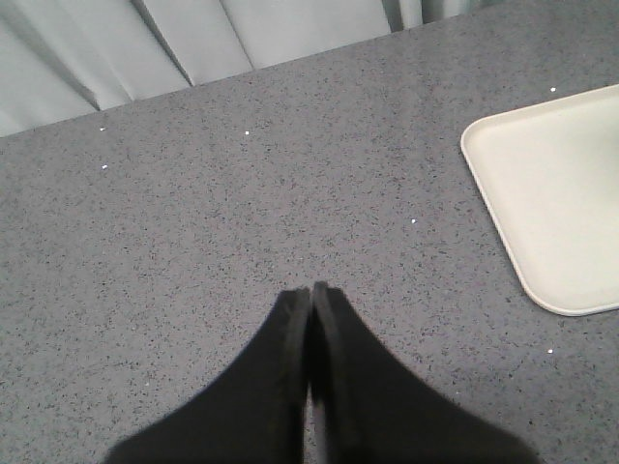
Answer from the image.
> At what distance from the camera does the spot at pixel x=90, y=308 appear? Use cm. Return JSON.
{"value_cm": 47.7}
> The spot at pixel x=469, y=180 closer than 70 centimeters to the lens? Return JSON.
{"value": true}
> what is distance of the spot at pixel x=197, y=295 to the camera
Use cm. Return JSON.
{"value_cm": 45.6}
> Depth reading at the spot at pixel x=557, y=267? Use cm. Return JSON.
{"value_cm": 39.0}
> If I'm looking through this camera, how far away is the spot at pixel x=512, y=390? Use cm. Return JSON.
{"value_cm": 34.6}
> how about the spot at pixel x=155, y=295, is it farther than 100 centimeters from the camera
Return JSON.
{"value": false}
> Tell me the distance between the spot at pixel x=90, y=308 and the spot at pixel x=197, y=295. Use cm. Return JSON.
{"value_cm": 11.5}
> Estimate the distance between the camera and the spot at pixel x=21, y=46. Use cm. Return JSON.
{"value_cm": 59.0}
